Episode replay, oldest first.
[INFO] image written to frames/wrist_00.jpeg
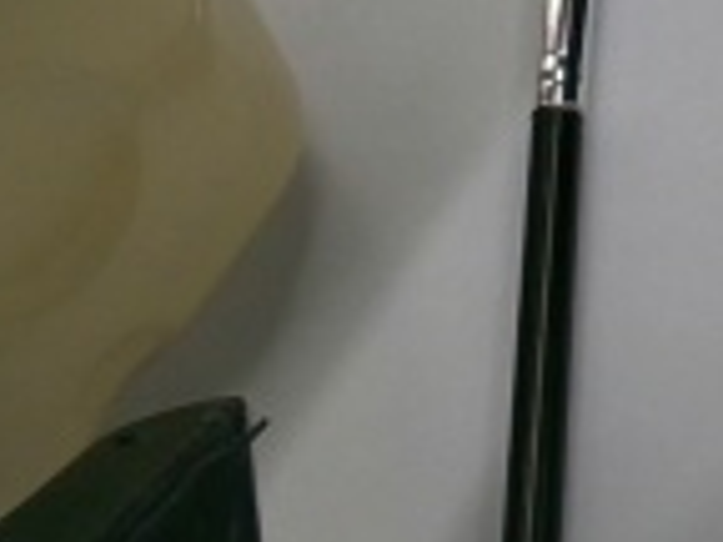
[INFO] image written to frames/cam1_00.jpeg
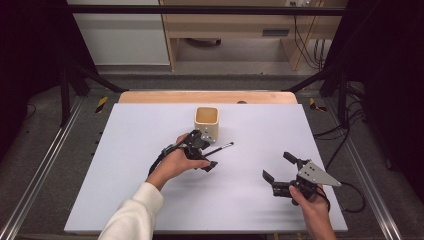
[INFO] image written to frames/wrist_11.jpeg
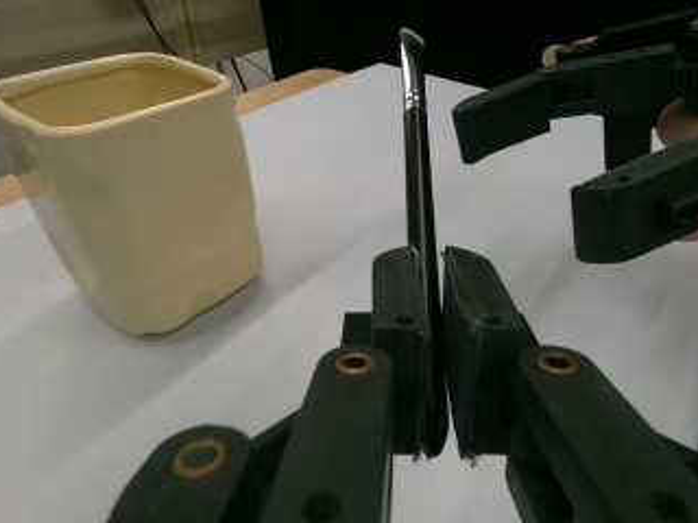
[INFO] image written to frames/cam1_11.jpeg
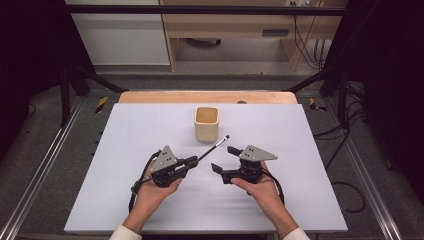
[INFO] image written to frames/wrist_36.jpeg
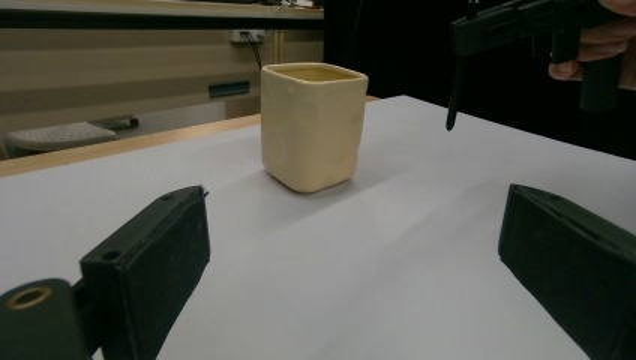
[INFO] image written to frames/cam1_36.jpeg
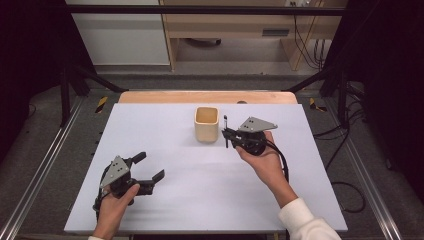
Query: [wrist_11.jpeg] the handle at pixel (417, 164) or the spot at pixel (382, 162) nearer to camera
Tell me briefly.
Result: the handle at pixel (417, 164)
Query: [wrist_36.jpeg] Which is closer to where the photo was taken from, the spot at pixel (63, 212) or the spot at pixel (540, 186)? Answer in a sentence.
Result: The spot at pixel (63, 212) is the nearer one.
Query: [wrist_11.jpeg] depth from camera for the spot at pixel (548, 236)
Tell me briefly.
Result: Estimated at 296 millimetres.
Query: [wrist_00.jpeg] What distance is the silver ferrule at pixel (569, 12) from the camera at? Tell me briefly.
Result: About 164 millimetres.
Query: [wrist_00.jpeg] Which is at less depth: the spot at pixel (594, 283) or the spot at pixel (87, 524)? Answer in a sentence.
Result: That's the spot at pixel (87, 524).
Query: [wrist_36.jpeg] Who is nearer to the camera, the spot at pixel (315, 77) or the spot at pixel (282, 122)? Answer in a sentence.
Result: The spot at pixel (282, 122) is in front.
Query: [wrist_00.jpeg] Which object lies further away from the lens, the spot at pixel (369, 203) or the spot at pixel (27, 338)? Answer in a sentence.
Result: The farther one is the spot at pixel (369, 203).
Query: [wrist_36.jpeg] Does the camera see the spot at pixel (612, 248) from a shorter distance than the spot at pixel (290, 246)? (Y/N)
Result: Y.
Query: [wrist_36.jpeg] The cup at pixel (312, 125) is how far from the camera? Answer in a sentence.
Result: Its depth is about 276 millimetres.
